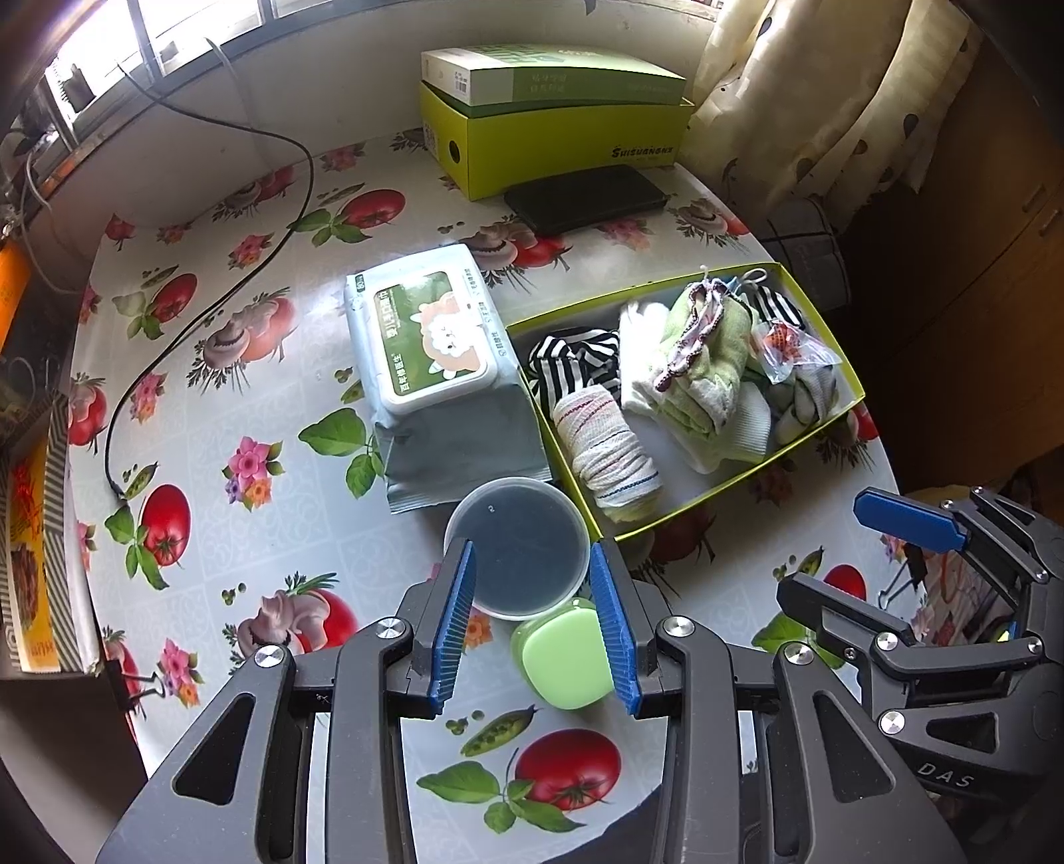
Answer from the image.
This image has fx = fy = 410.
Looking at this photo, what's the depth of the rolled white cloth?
22.3 cm or so.
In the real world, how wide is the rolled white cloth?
My estimate is 4.3 cm.
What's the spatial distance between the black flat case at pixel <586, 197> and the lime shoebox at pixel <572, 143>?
Roughly 6.2 cm in a straight line.
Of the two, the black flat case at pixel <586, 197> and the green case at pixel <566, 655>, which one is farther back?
It's the black flat case.
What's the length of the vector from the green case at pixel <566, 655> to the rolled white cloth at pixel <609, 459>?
approx 10.7 cm
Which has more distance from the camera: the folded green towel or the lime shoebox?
I think the lime shoebox.
